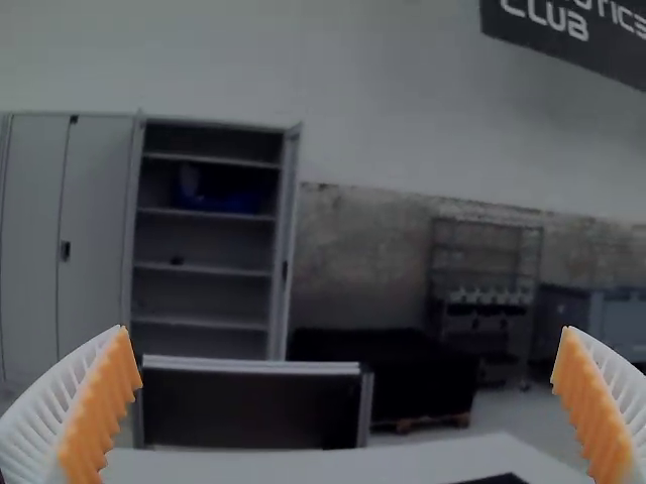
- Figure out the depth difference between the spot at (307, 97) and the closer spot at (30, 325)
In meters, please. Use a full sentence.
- With the spot at (30, 325) set to zero depth, the spot at (307, 97) sits at 0.82 m.
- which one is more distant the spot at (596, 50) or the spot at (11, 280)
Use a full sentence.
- Comparing how far the spot at (596, 50) and the spot at (11, 280) are from the camera, the farther is the spot at (596, 50).
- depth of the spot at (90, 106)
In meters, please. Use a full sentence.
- In this image, the depth of the spot at (90, 106) is roughly 3.33 m.
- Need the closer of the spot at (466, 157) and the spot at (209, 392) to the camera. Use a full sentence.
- Measured from the camera, the closer of the spot at (466, 157) and the spot at (209, 392) is the spot at (209, 392).
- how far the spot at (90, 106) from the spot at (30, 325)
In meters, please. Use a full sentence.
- The straight-line distance between the spot at (90, 106) and the spot at (30, 325) is 1.55 m.
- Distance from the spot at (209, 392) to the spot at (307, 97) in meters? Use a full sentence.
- The spot at (307, 97) and the spot at (209, 392) are 2.73 m apart.
